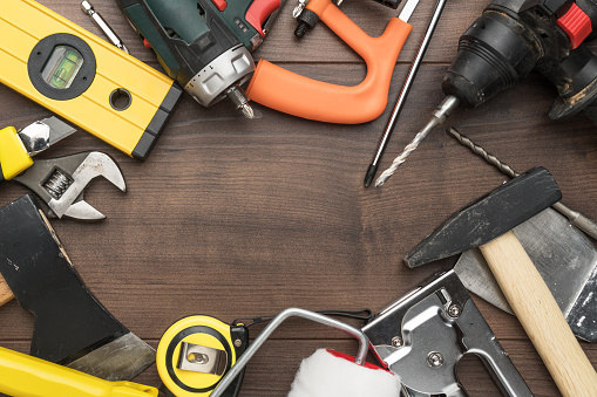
the drill chuck located at 490,59 est. width	4.6 cm
the hammer head located at 488,217 span	11.4 cm
estimated width of the hammer head located at 488,217	2.8 cm
point-to-point distance the hammer head located at 488,217–the twist drill bit located at 421,136	7.1 cm
